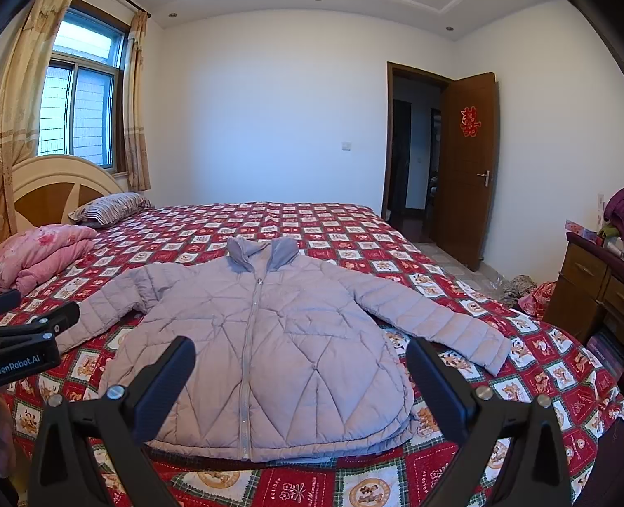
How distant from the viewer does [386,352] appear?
1.269 feet

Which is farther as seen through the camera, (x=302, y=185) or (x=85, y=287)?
(x=302, y=185)

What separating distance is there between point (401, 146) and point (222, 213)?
362.0 centimetres

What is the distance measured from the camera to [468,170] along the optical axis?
2167 millimetres

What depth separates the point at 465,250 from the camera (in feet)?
7.70

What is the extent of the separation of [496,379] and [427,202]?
4502 millimetres

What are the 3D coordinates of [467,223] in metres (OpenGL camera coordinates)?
(1.634, 0.334, -2.289)

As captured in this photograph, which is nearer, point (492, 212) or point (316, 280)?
point (316, 280)

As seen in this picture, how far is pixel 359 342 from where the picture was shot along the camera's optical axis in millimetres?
398

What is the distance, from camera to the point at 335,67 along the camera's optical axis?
6.791 ft

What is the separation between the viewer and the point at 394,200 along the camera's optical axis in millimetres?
4216

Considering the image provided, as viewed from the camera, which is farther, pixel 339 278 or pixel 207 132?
pixel 207 132

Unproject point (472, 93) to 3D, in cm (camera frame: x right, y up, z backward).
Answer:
(164.8, 163.9, -180.4)

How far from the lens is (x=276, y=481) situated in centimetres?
21.6

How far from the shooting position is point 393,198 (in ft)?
13.77

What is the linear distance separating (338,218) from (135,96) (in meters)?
2.09

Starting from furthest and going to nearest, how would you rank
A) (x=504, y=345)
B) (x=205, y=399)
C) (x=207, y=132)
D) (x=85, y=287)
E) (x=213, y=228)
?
(x=207, y=132) > (x=213, y=228) > (x=85, y=287) > (x=504, y=345) > (x=205, y=399)

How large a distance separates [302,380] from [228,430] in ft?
0.42

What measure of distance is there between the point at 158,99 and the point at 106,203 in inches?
58.60

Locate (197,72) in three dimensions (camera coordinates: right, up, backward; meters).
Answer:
(-1.112, 1.854, -1.884)

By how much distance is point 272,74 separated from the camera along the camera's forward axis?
2035 millimetres

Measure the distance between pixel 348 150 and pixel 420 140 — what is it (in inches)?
93.15

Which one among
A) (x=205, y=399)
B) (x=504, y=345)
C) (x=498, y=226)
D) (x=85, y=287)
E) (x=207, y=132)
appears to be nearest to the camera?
(x=205, y=399)
